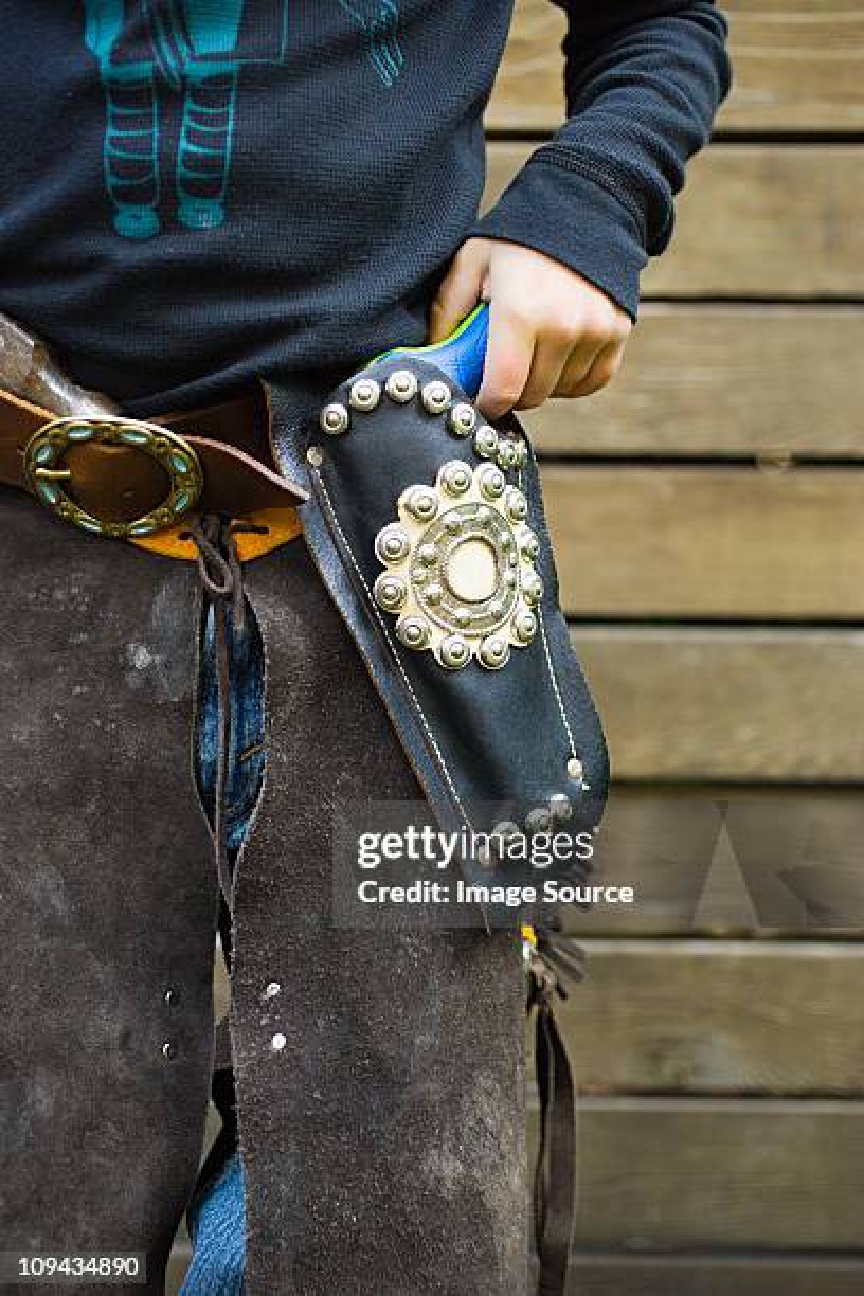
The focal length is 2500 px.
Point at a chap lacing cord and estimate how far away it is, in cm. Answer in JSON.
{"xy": [223, 602], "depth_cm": 112.2}
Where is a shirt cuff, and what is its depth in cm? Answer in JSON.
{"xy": [572, 227], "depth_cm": 114.1}
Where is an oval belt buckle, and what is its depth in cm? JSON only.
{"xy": [123, 437], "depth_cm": 108.1}
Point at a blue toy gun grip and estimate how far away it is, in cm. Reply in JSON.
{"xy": [458, 350], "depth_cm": 114.0}
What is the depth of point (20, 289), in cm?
111.7
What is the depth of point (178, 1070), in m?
1.131
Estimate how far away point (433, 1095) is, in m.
1.104
